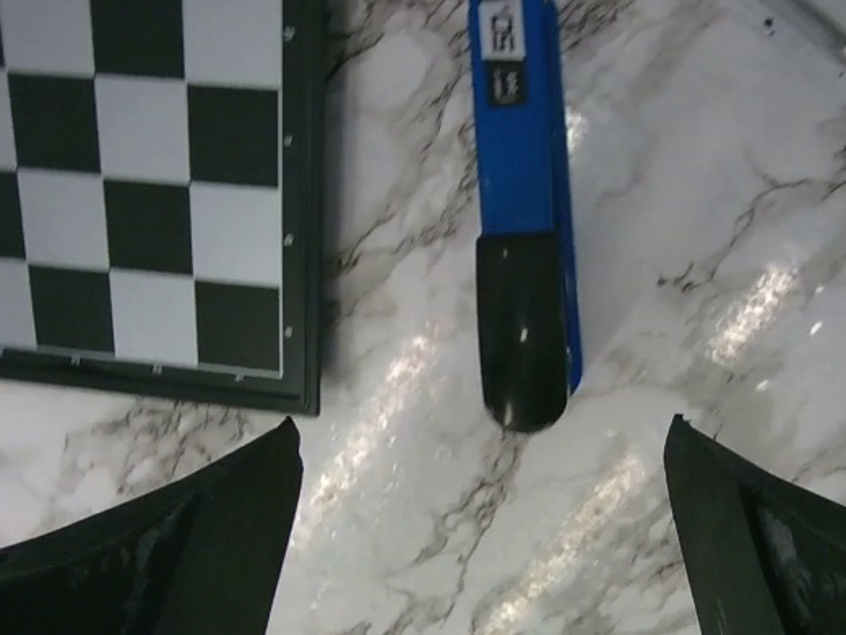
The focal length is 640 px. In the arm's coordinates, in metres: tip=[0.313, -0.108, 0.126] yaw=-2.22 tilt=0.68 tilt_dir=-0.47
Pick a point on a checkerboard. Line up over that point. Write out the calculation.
Checkerboard: at (137, 236)
Spot straight below the gripper: (511, 391)
Error right in the image ≈ -0.151 m
Error up in the image ≈ 0.049 m
Image right, in the arm's axes = (cos(yaw), sin(yaw)) = (cos(-2.22), sin(-2.22)) = (-0.605, -0.797)
Image up, in the arm's axes = (-sin(yaw), cos(yaw)) = (0.797, -0.605)
Move = error right × image right + error up × image up = -0.151 × (-0.605, -0.797) + 0.049 × (0.797, -0.605) = (0.130, 0.091) m
New position = tip + move = (0.313, -0.108) + (0.130, 0.091) = (0.443, -0.017) m
Distance to move = √(0.130² + 0.091²) = 0.159 m
Lined up before moving (within 0.02 m)? 0.159 ≥ 0.02, so no
